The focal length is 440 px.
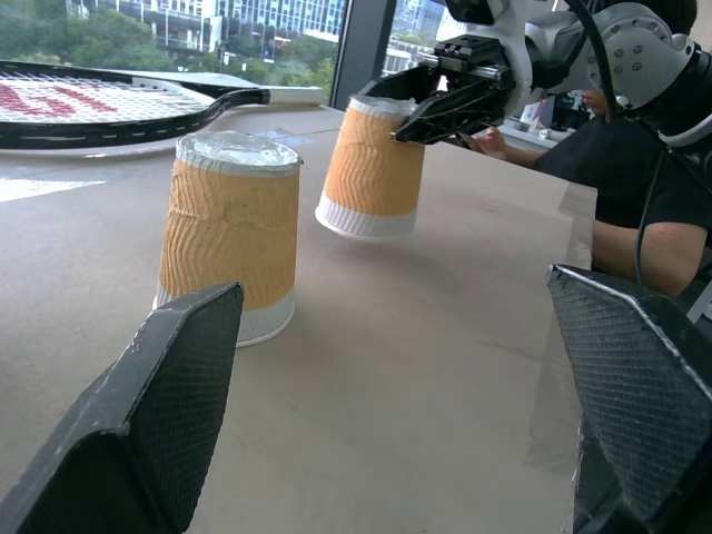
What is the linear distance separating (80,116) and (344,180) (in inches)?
10.92

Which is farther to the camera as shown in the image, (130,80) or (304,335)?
(130,80)

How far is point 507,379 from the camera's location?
0.782 ft

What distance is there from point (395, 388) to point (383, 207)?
0.15 metres

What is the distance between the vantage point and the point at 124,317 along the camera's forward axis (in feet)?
0.72

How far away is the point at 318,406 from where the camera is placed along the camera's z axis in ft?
0.64

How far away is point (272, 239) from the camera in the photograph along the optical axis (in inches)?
8.54

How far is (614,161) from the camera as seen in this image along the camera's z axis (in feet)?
2.77

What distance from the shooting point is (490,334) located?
27.4cm

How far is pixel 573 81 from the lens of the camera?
0.33 metres

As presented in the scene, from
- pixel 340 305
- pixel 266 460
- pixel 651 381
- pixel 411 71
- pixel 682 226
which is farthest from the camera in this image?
pixel 682 226

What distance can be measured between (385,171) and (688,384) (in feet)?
0.87

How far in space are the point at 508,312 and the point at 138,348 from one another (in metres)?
0.27

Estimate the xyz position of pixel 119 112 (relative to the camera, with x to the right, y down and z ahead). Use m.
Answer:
(-0.240, -0.157, 0.440)

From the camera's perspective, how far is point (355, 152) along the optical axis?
0.31 m

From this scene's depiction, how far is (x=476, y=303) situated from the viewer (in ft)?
1.00

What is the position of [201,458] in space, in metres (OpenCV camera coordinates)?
(-0.027, 0.033, 0.076)

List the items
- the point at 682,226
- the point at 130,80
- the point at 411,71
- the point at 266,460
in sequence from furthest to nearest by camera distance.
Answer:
the point at 682,226 → the point at 130,80 → the point at 411,71 → the point at 266,460

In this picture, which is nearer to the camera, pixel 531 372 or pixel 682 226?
pixel 531 372

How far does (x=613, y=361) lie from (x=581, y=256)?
0.39 metres

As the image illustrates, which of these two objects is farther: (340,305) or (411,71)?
(411,71)

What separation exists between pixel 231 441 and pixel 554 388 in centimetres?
17.1

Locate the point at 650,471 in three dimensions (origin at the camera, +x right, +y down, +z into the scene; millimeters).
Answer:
(45, 31, 67)
